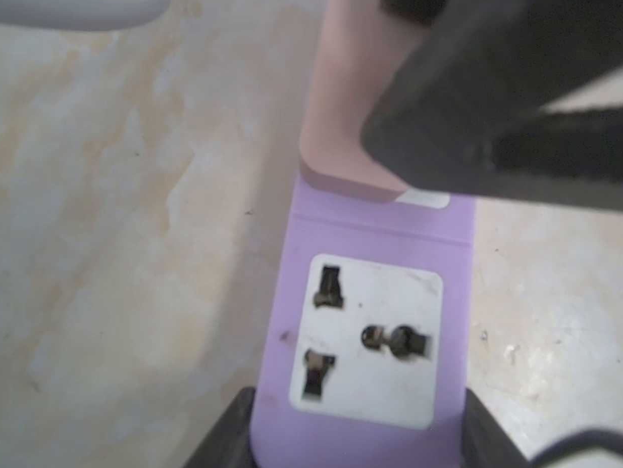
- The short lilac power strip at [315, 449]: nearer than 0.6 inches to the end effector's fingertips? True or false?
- false
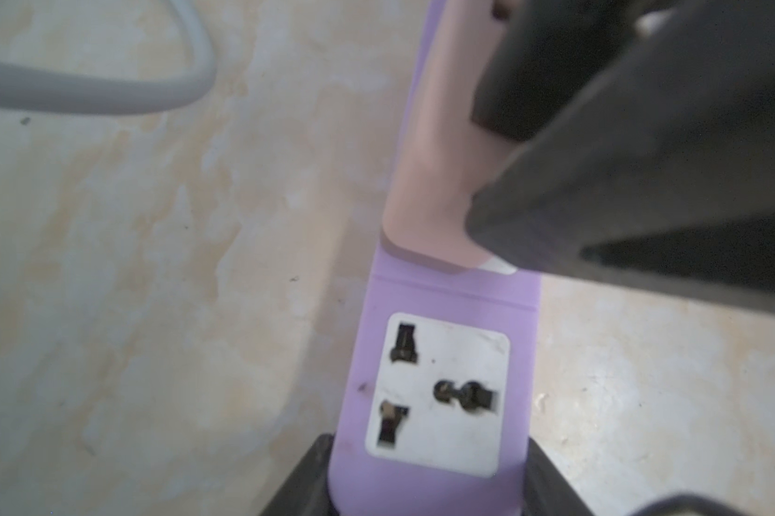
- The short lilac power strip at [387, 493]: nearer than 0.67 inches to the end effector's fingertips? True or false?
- false
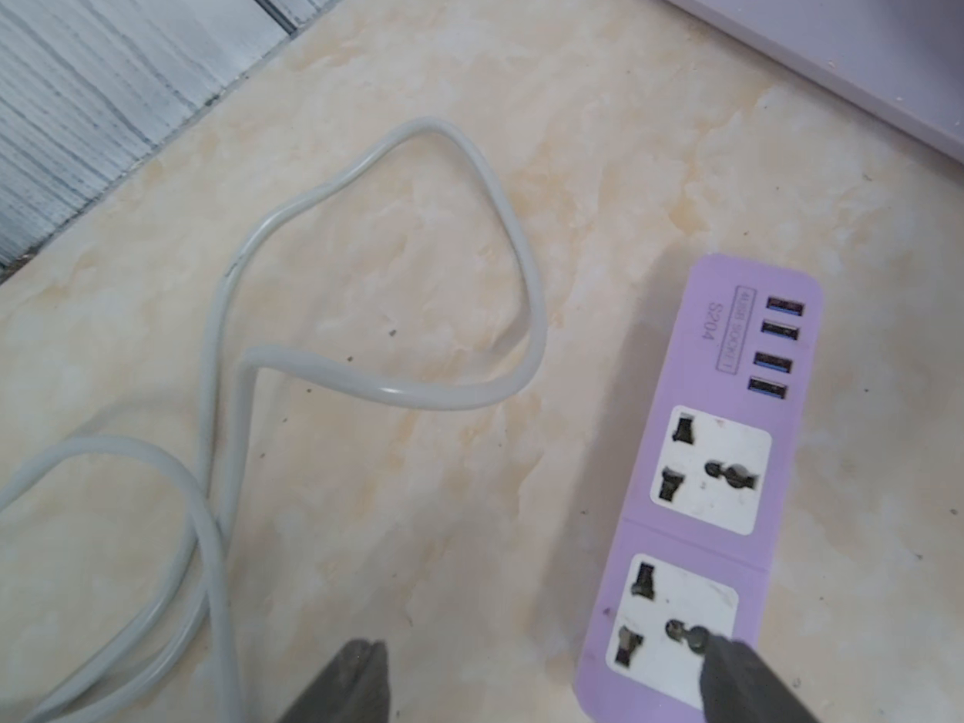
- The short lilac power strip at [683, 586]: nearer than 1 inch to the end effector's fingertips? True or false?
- false
